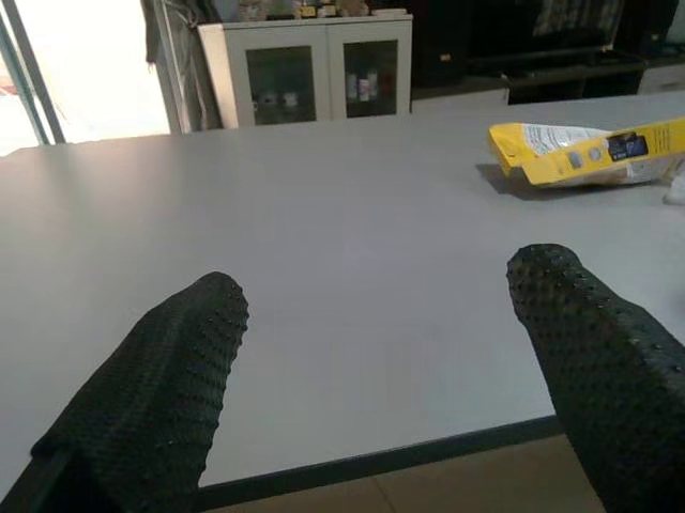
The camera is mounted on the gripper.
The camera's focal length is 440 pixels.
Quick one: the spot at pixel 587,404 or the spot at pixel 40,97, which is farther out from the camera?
The spot at pixel 40,97.
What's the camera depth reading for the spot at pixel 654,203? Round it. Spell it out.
Fifteen inches.
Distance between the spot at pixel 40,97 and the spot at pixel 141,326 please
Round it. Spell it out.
Sixty-six inches.
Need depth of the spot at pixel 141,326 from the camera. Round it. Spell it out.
Three inches.
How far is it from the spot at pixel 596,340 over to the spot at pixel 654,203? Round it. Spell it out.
Fifteen inches.
